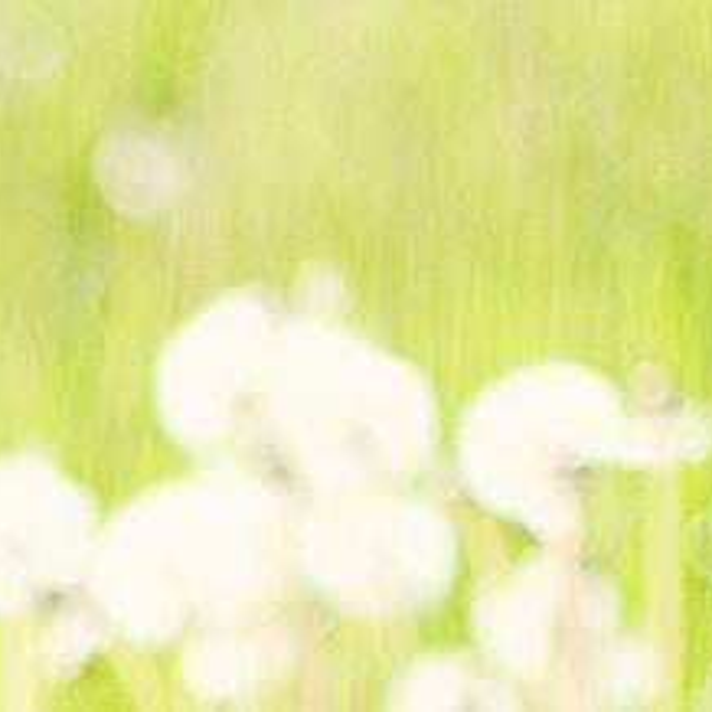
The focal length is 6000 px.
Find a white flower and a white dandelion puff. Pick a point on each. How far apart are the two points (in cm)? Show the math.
White flower: pixel (191, 556), depth ≈ 144.3 cm
White dandelion puff: pixel (537, 442), depth ≈ 147.2 cm
Offset in the image plane ≈ 8.9 cm
Depth offset = 147.2 - 144.3 = 2.9 cm
Distance = √(offset in the image plane² + depth offset²) = √(8.9² + 2.9²) = 9.4 cm
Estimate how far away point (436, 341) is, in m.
1.818
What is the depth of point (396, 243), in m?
1.907
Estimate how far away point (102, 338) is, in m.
1.868
